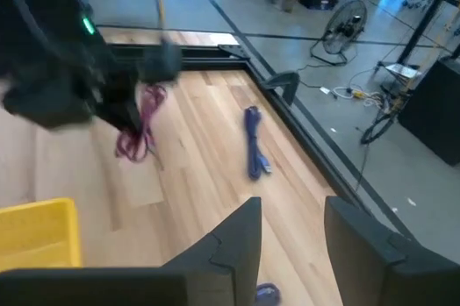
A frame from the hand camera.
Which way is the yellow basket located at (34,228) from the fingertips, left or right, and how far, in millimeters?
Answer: 228 millimeters to the left
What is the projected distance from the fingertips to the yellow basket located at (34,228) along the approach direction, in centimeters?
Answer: about 12.5 centimeters
